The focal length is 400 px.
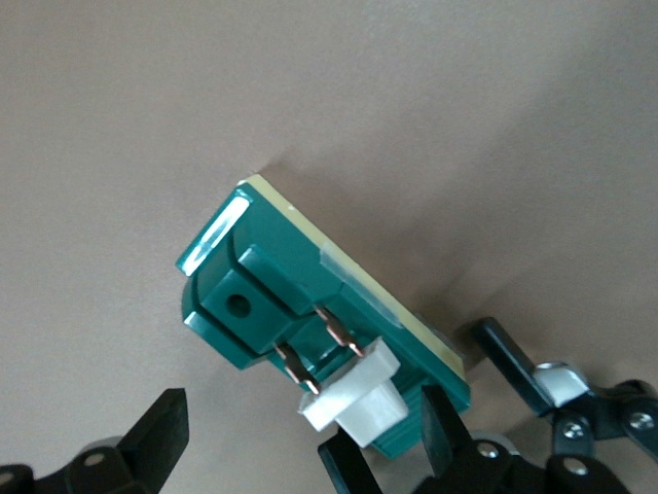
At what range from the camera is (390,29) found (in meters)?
0.14

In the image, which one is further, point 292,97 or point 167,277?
point 167,277

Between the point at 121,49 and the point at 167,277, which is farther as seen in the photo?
the point at 167,277

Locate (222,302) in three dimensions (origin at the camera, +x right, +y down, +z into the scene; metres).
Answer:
(-0.035, 0.017, 0.129)

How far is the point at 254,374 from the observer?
0.19 m

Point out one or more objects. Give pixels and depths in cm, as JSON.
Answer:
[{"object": "lever", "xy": [359, 404], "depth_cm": 13.5}]

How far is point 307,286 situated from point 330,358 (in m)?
0.03

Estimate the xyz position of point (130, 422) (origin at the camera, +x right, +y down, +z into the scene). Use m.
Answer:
(-0.111, 0.096, 0.217)

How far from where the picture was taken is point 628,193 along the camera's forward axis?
141mm

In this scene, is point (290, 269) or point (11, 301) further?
point (11, 301)

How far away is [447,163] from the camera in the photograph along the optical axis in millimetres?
148

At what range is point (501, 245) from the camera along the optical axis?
0.15 meters

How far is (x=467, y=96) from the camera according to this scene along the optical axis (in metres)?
0.14

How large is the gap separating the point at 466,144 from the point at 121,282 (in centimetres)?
16.4

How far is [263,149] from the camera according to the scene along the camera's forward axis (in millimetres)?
157

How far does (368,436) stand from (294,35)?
14.4 cm

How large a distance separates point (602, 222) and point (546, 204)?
0.071 ft

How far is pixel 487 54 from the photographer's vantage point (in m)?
0.14
